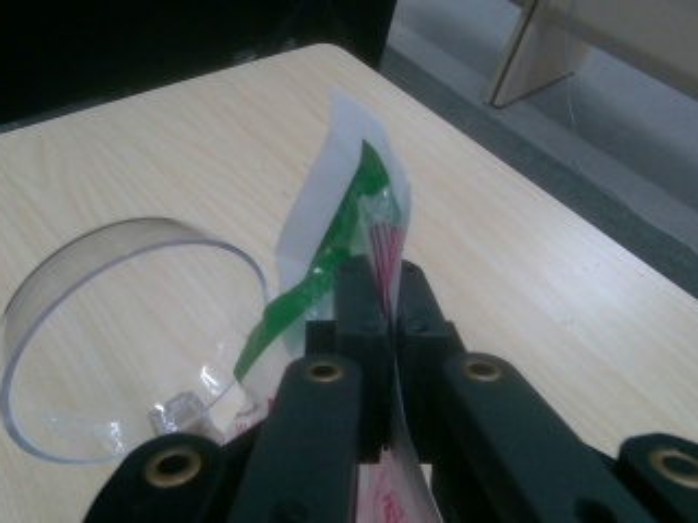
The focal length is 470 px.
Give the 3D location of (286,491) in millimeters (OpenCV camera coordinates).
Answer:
(-7, 25, 50)

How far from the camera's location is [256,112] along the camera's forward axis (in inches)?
17.85

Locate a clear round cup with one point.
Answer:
(129,338)

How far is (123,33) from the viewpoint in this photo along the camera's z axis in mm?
645

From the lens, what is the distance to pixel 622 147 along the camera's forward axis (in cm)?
168.2

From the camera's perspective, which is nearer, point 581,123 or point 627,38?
point 627,38

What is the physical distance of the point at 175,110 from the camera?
0.436 meters

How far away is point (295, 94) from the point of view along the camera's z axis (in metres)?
0.480

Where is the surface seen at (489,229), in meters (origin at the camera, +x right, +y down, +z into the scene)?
(0.117, -0.026, 0.402)

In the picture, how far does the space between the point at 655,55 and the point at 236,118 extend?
1.349 meters

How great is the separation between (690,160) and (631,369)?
5.723 ft

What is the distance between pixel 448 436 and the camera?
6.8cm

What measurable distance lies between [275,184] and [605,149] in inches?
63.32

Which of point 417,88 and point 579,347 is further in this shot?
point 417,88

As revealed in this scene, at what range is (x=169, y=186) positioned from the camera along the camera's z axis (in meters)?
0.375

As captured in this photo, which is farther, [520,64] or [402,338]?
[520,64]

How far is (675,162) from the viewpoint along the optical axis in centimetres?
167.5
